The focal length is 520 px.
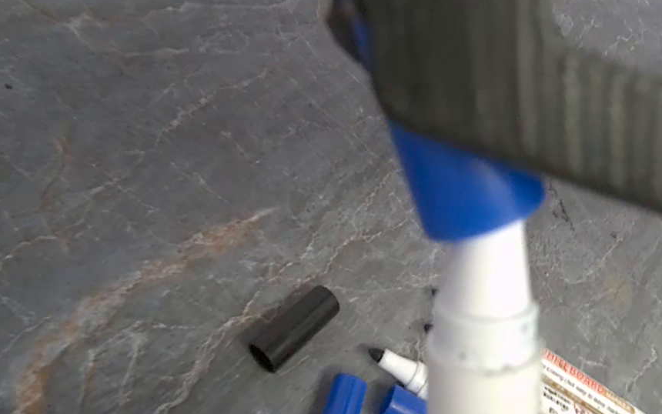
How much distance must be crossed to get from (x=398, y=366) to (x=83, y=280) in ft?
0.367

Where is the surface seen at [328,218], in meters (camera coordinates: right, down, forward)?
(0.001, 0.005, 0.236)

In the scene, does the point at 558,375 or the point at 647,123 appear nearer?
the point at 647,123

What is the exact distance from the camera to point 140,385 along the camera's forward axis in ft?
0.618

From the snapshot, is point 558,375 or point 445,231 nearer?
point 445,231

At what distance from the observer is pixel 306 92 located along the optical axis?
0.870 ft

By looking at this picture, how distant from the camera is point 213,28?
0.267m

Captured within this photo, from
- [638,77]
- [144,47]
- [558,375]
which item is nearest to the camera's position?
[638,77]

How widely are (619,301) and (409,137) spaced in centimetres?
26.2

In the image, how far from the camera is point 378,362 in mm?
201

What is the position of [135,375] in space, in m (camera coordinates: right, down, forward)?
(-0.062, 0.053, 0.190)

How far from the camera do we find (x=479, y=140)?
4.2 cm

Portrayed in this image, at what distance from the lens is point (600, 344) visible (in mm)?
240

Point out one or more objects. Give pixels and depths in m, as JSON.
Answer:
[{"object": "table", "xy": [35, 132], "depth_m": 0.223}]

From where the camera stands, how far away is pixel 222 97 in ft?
0.823

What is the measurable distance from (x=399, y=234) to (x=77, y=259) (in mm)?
121

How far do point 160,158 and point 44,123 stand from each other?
3.8cm

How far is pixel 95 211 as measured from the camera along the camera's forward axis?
0.214 metres
